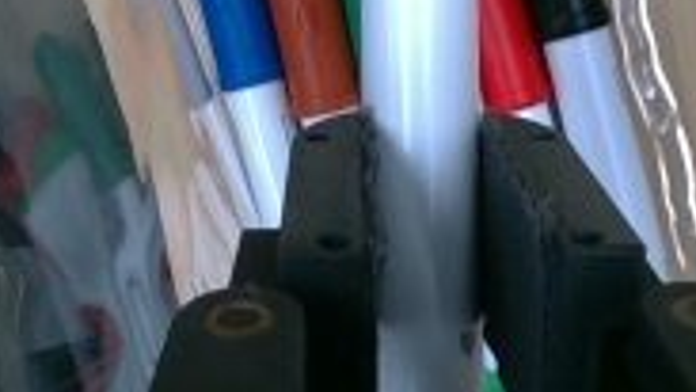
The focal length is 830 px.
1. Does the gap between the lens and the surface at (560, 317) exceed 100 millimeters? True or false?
False
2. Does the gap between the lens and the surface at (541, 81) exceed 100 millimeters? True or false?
True
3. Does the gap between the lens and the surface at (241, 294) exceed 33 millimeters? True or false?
True
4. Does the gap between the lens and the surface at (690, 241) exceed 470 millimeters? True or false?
False
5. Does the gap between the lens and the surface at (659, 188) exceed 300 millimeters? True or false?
False
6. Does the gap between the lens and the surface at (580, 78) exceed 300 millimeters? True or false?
False
